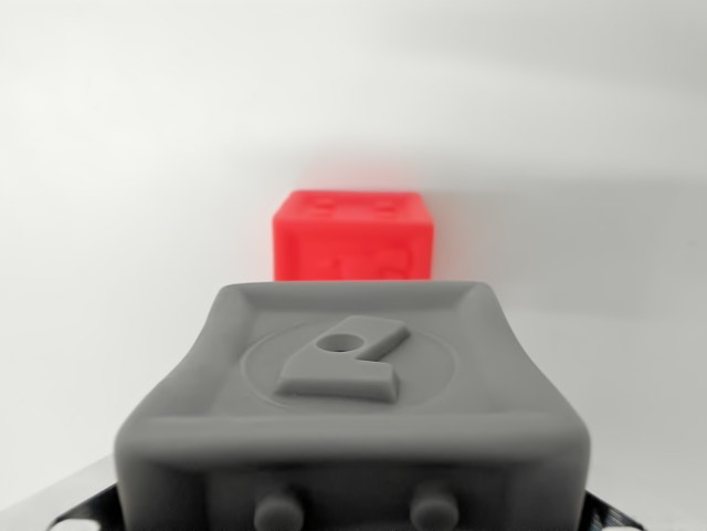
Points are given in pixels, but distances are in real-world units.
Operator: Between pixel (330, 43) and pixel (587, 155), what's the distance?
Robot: Approx. 11.2cm.
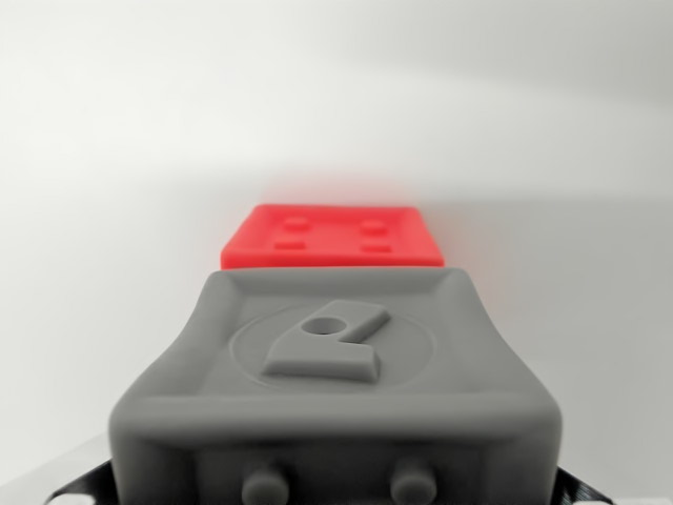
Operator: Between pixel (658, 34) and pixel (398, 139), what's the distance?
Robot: Approx. 8.3cm.
